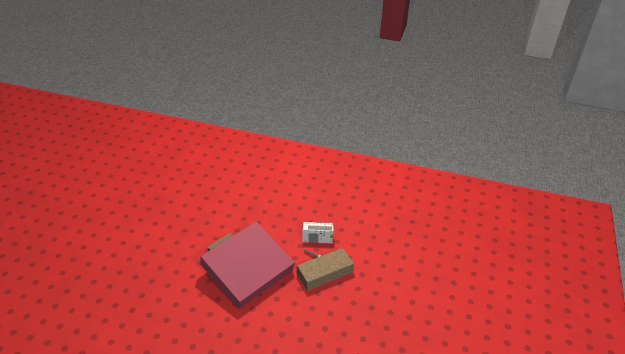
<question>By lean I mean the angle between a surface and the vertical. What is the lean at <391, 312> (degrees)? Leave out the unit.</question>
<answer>90</answer>
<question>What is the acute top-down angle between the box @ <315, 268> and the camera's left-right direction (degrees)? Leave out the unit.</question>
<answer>27</answer>
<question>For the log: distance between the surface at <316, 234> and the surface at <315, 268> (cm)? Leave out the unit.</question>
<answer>7.3</answer>
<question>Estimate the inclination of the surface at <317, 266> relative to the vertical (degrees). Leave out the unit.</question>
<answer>90</answer>
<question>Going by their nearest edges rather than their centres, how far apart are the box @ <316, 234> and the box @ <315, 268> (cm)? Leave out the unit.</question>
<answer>3.1</answer>
